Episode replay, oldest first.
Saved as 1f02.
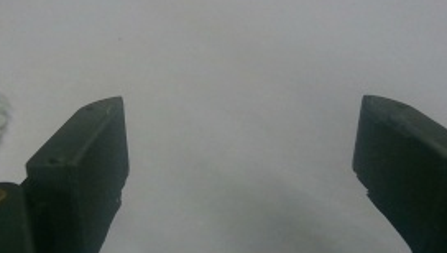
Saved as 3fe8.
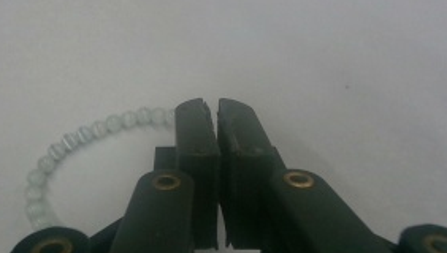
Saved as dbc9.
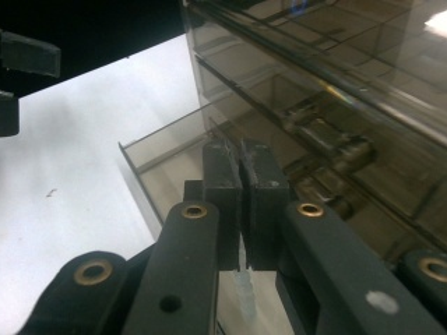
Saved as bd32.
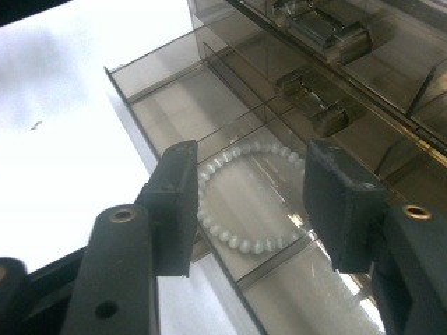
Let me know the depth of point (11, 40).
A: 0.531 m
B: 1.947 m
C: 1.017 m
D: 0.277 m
D: 0.277 m

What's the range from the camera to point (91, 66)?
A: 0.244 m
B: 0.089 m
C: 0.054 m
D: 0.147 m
A: 0.244 m

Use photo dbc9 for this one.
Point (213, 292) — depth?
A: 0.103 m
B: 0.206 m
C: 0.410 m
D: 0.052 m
D: 0.052 m

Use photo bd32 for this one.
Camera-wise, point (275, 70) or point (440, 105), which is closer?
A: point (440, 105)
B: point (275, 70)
A: point (440, 105)

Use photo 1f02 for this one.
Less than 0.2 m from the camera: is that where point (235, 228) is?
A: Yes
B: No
A: Yes

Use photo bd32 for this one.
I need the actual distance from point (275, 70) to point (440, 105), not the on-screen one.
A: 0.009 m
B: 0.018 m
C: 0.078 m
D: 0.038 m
C: 0.078 m

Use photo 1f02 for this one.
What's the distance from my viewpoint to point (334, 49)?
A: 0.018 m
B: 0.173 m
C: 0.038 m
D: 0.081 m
B: 0.173 m

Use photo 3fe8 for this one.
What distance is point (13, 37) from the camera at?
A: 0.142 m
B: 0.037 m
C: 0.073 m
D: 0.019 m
A: 0.142 m

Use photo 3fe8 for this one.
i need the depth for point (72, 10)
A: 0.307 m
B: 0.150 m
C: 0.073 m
B: 0.150 m

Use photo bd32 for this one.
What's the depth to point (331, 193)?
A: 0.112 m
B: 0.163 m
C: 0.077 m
C: 0.077 m

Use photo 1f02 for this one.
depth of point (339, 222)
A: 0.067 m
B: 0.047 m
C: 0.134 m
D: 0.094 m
C: 0.134 m

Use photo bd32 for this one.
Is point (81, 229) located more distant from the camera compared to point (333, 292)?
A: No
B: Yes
B: Yes

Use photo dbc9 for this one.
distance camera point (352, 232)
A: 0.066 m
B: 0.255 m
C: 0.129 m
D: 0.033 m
A: 0.066 m

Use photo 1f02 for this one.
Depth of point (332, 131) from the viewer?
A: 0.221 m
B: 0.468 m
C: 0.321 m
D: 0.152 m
D: 0.152 m

